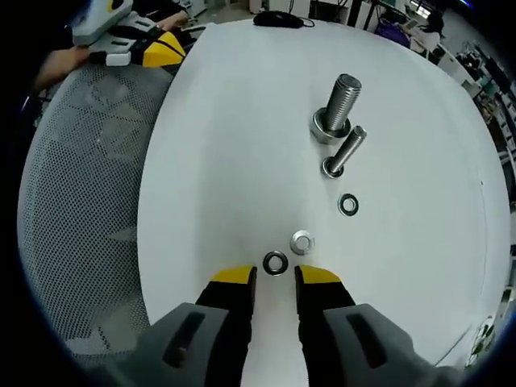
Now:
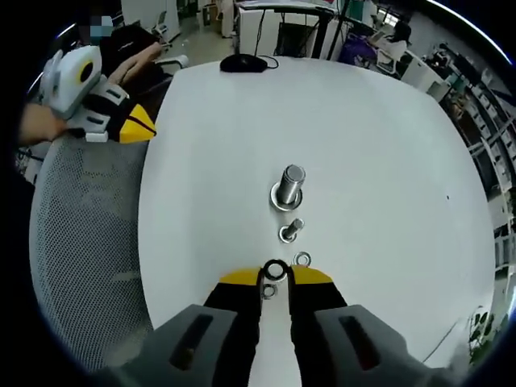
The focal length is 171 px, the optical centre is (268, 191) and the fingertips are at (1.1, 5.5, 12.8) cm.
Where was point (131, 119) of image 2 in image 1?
[158, 42]
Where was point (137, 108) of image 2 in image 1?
[166, 34]
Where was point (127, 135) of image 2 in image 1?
[152, 54]
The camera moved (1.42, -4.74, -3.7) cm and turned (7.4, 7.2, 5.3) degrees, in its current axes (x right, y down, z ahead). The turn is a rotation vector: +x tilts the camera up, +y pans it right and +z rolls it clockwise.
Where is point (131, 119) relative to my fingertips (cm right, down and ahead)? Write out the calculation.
Match in image 1: (158, 42)
Lens distortion: too large to triangulate
Estimated depth ≈ 13.9 cm
Right of the camera ≈ -16.3 cm
Down from the camera ≈ -8.5 cm
From the fingertips = (right, down, depth) - fingertips = (-16.3, -8.5, 13.9) - (1.1, 5.5, 12.8) = (-17.4, -14.0, 1.1) cm
Between the fingers? no
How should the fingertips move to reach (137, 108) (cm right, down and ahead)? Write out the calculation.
Match in image 1: (166, 34)
Lens distortion: too large to triangulate
Estimated depth ≈ 14.6 cm
Right of the camera ≈ -16.3 cm
Down from the camera ≈ -10.3 cm
From the fingertips = (right, down, depth) - fingertips = (-16.3, -10.3, 14.6) - (1.1, 5.5, 12.8) = (-17.4, -15.8, 1.8) cm
Between the fingers? no
